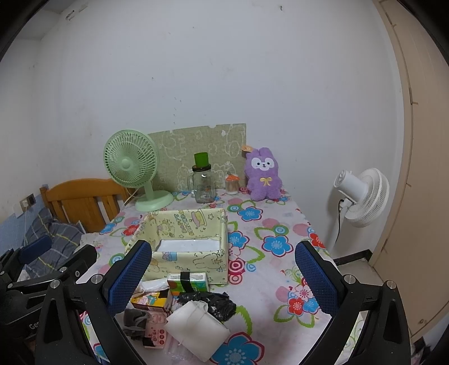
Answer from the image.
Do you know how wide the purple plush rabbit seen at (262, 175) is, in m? 0.127 m.
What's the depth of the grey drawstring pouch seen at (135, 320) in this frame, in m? 0.216 m.
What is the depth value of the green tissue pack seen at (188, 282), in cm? 27.5 cm.
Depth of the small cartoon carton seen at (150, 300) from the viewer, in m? 0.251 m.
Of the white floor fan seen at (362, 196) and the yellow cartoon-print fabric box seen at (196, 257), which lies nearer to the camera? The yellow cartoon-print fabric box.
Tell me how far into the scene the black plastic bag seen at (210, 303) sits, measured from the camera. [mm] 244 mm.
